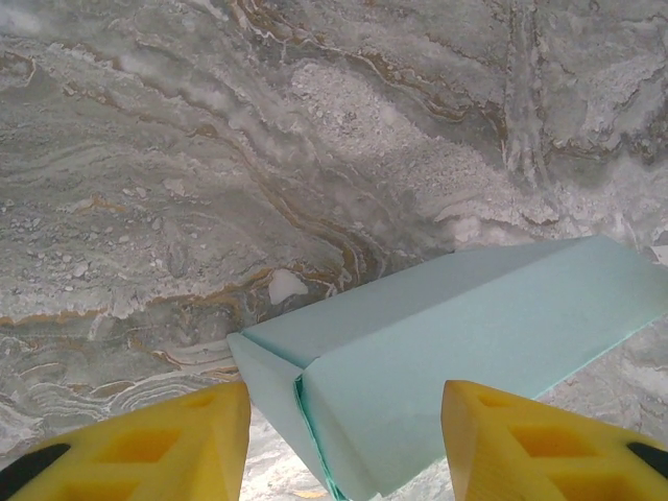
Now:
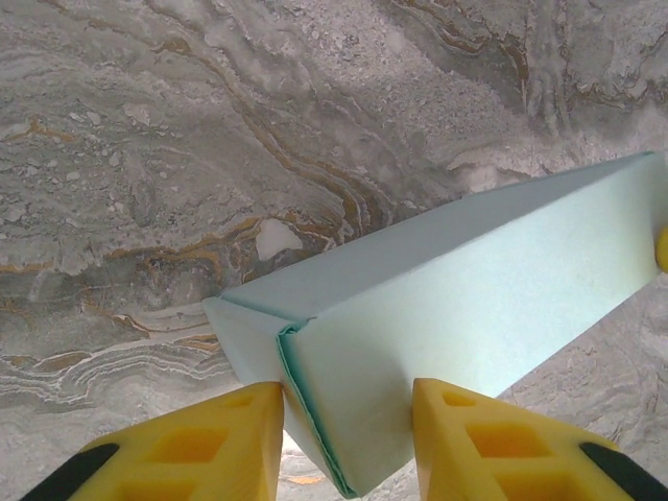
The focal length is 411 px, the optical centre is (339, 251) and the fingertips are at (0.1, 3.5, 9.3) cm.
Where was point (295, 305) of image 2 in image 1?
[302, 345]
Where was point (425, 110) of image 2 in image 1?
[414, 171]
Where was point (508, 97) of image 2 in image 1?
[489, 156]
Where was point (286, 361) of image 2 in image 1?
[298, 394]
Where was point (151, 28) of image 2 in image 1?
[187, 118]
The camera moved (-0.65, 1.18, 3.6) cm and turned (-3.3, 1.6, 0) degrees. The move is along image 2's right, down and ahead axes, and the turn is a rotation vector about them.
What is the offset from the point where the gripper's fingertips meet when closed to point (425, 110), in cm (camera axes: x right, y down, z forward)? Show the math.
Same point in image 1: (414, 171)
Lens distortion: small
Without the rotation = (414, 171) rotated by (3.3, -1.6, 0) degrees = (403, 147)
Parallax in y = 147 - 110 = 37 px
Pixels from centre = 147 - 251 = -104 px
Depth = (focal length * move down - pixels from centre * move ahead) / parallax = (411 * 1.18 - (-104) * 3.6) / 37 = (484.98 - (-374.4)) / 37 = 859.38 / 37 = 23.2 cm
Right of the camera = (x - centre x) * depth / focal length = (425 - 339) * 23.2 / 411 = 4.9 cm
Down from the camera = (y - centre y) * depth / focal length = (110 - 251) * 23.2 / 411 = -8.0 cm
Offset = (right, down, depth) - fingertips = (4.9, -8.0, 23.2) - (0.1, 3.5, 9.3) = (4.8, -11.5, 13.9) cm
Between the fingers? no
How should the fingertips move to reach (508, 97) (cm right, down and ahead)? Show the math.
Same point in image 1: (489, 156)
Lens distortion: small
Without the rotation = (489, 156) rotated by (3.3, -1.6, 0) degrees = (478, 132)
Parallax in y = 132 - 97 = 35 px
Pixels from centre = 132 - 251 = -119 px
Depth = (focal length * move down - pixels from centre * move ahead) / parallax = (411 * 1.18 - (-119) * 3.6) / 35 = (484.98 - (-428.4)) / 35 = 913.38 / 35 = 26.1 cm
Right of the camera: about 10.9 cm
Down from the camera: about -9.9 cm
Offset = (right, down, depth) - fingertips = (10.9, -9.9, 26.1) - (0.1, 3.5, 9.3) = (10.8, -13.4, 16.8) cm
Between the fingers? no
